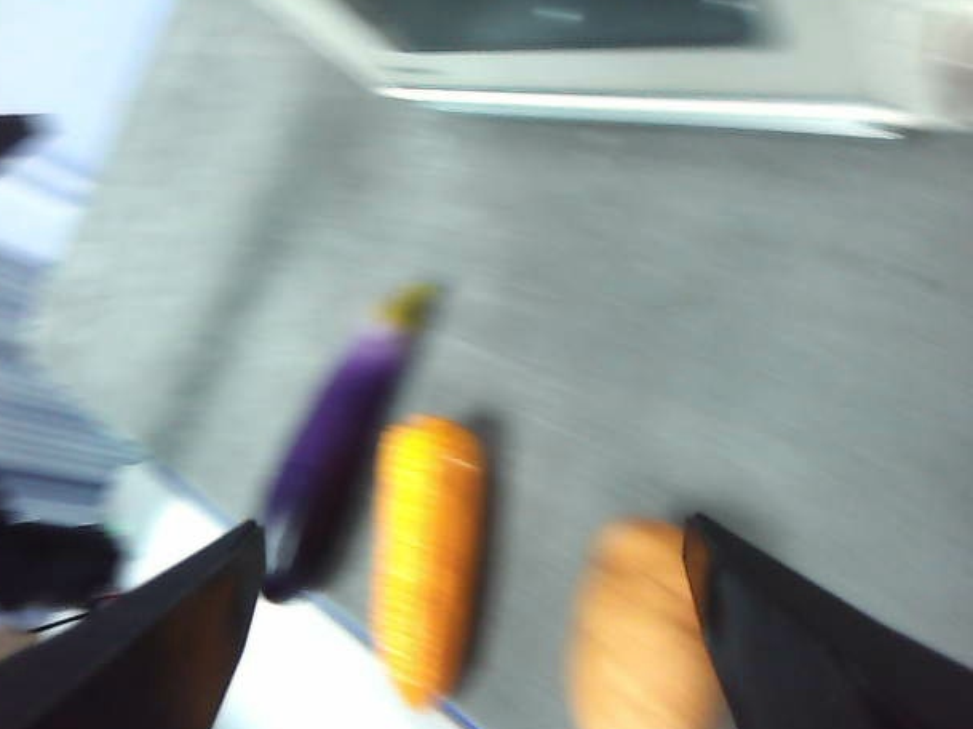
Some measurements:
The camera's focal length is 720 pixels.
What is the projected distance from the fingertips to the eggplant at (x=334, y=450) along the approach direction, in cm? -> Roughly 26.6 centimetres.
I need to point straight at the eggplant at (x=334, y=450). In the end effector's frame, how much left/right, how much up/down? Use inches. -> The alignment correction needed for the eggplant at (x=334, y=450) in gripper coordinates is 3.2 inches left and 4.8 inches down.
